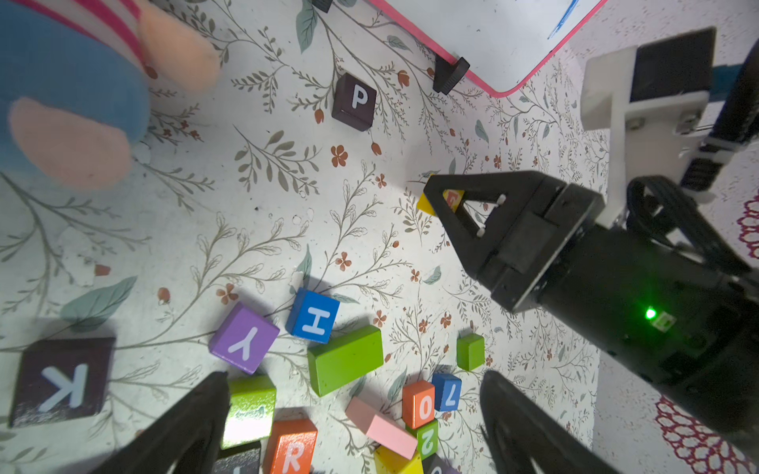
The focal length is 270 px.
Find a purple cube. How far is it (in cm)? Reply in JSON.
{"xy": [241, 343], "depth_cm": 15.7}
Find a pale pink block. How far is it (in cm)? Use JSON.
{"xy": [375, 425], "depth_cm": 19.5}
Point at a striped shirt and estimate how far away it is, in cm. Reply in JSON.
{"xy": [106, 20], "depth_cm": 9.4}
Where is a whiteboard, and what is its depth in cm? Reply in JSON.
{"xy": [494, 32], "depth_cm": 24.6}
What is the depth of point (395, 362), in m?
0.24
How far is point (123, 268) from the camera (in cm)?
13.7
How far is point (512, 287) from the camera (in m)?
0.14
